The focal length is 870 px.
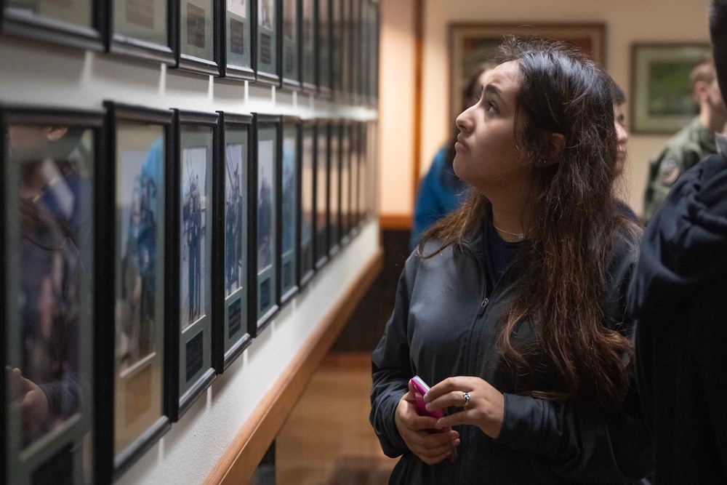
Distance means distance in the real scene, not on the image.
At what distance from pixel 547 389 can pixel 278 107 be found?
1722mm

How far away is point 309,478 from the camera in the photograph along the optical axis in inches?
192

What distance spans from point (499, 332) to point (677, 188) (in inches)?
24.8

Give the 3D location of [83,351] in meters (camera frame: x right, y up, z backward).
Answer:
(-0.46, -0.18, -1.43)

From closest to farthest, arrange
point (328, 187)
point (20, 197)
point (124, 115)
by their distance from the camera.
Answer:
point (20, 197) < point (124, 115) < point (328, 187)

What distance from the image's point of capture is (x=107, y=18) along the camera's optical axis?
145cm

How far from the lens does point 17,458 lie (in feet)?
3.96

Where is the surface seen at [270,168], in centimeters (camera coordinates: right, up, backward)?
(-33, 26, -304)

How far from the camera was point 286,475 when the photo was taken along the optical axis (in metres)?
4.20

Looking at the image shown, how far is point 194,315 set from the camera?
2.09 m

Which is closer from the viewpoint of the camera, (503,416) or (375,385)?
(503,416)

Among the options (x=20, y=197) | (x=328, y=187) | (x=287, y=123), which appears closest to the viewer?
(x=20, y=197)

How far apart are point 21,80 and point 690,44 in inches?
324

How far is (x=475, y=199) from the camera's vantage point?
2232 mm

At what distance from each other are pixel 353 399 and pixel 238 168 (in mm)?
4540

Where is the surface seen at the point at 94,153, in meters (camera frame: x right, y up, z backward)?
(-0.44, 0.14, -1.42)

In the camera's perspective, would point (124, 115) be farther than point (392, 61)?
No

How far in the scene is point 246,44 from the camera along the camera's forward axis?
2.55 metres

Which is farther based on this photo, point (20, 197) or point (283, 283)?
point (283, 283)

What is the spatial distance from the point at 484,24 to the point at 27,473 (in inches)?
306

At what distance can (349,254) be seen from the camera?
19.3ft

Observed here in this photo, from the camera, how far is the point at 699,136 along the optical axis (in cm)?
482

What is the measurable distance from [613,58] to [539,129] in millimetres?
6880
